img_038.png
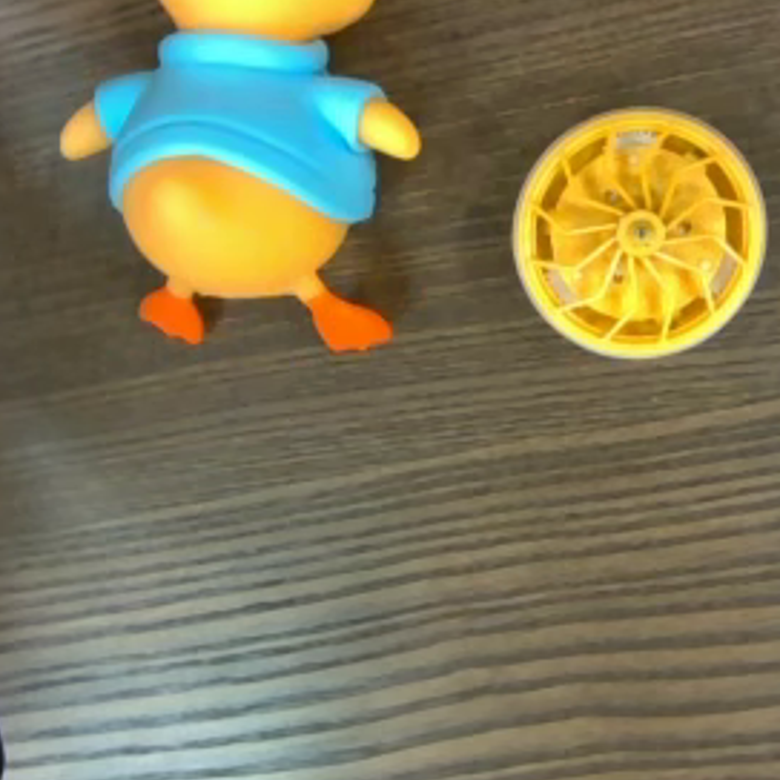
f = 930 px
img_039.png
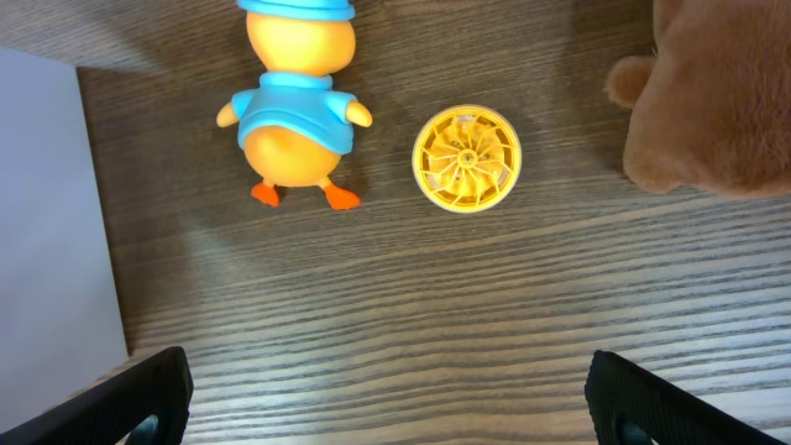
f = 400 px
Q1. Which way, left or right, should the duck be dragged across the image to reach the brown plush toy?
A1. Right.

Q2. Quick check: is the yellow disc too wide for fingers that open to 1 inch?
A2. Yes.

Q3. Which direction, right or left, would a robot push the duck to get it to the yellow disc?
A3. Right.

